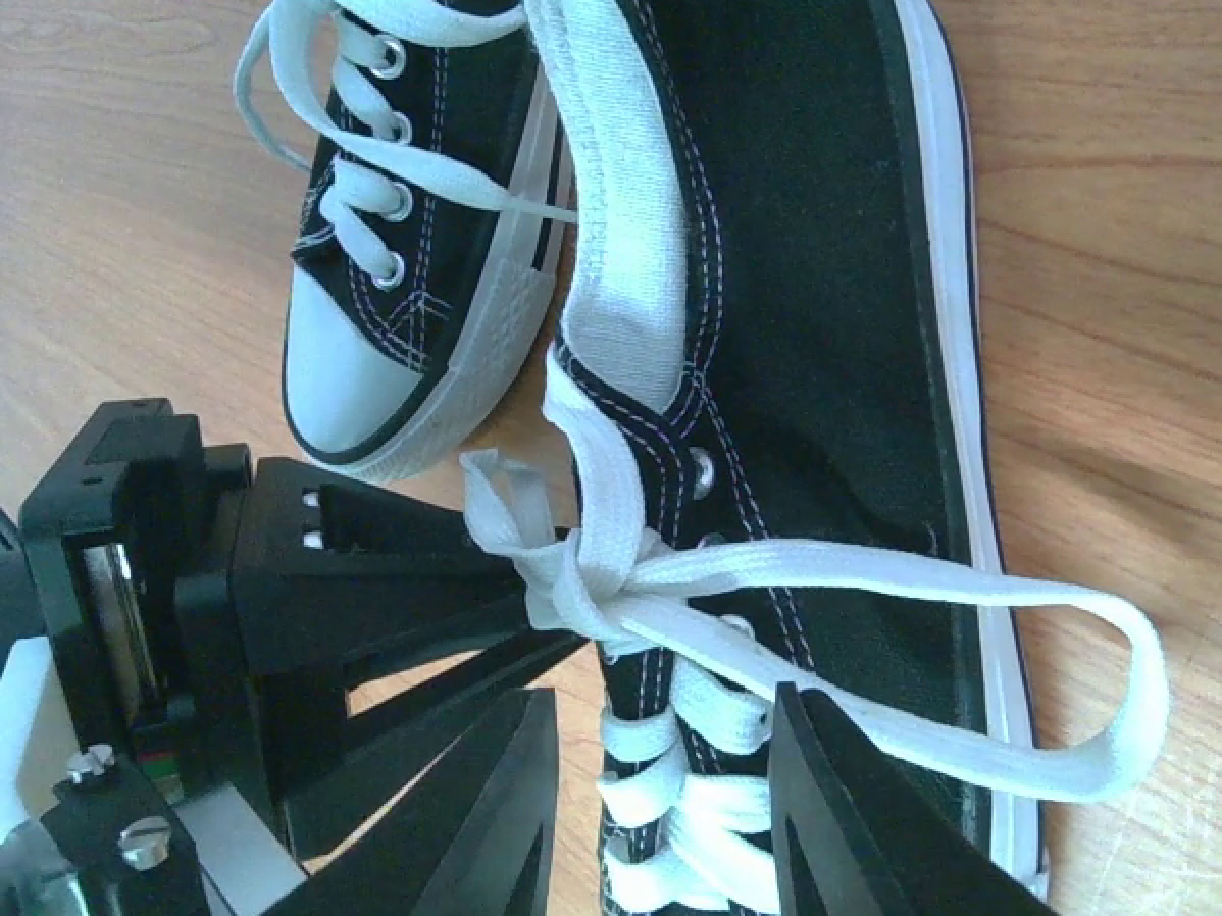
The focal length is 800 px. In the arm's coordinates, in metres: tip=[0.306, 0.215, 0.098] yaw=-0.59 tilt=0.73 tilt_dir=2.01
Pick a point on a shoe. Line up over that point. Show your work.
Shoe: pixel (429, 243)
Where the gripper would land: (865, 613)
Error right in the image ≈ -0.110 m
Error up in the image ≈ 0.073 m
Image right, in the arm's axes = (cos(yaw), sin(yaw)) = (cos(-0.59), sin(-0.59)) = (0.831, -0.556)
Image up, in the arm's axes = (-sin(yaw), cos(yaw)) = (0.556, 0.831)
Move = error right × image right + error up × image up = -0.110 × (0.831, -0.556) + 0.073 × (0.556, 0.831) = (-0.051, 0.122) m
New position = tip + move = (0.306, 0.215) + (-0.051, 0.122) = (0.255, 0.337) m
Length of the move = √((-0.051)² + 0.122²) = 0.132 m
Lined up already (within 0.02 m)? 0.132 ≥ 0.02, so no
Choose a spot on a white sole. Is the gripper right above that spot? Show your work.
White sole: pixel (945, 131)
Where the gripper would land: (865, 613)
Error right in the image ≈ 0.008 m
Error up in the image ≈ 0.083 m
Image right, in the arm's axes = (cos(yaw), sin(yaw)) = (cos(-0.59), sin(-0.59)) = (0.831, -0.556)
Image up, in the arm's axes = (-sin(yaw), cos(yaw)) = (0.556, 0.831)
Move = error right × image right + error up × image up = 0.008 × (0.831, -0.556) + 0.083 × (0.556, 0.831) = (0.053, 0.065) m
New position = tip + move = (0.306, 0.215) + (0.053, 0.065) = (0.359, 0.280) m
Length of the move = √(0.053² + 0.065²) = 0.084 m
Lined up (within 0.02 m)? 0.084 ≥ 0.02, so no
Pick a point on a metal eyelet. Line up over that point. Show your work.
Metal eyelet: pixel (392, 68)
Where the gripper would land: (865, 613)
Error right in the image ≈ -0.113 m
Error up in the image ≈ 0.112 m
Image right, in the arm's axes = (cos(yaw), sin(yaw)) = (cos(-0.59), sin(-0.59)) = (0.831, -0.556)
Image up, in the arm's axes = (-sin(yaw), cos(yaw)) = (0.556, 0.831)
Move = error right × image right + error up × image up = -0.113 × (0.831, -0.556) + 0.112 × (0.556, 0.831) = (-0.032, 0.156) m
New position = tip + move = (0.306, 0.215) + (-0.032, 0.156) = (0.274, 0.371) m
Length of the move = √((-0.032)² + 0.156²) = 0.159 m
Lined up already (within 0.02 m)? 0.159 ≥ 0.02, so no
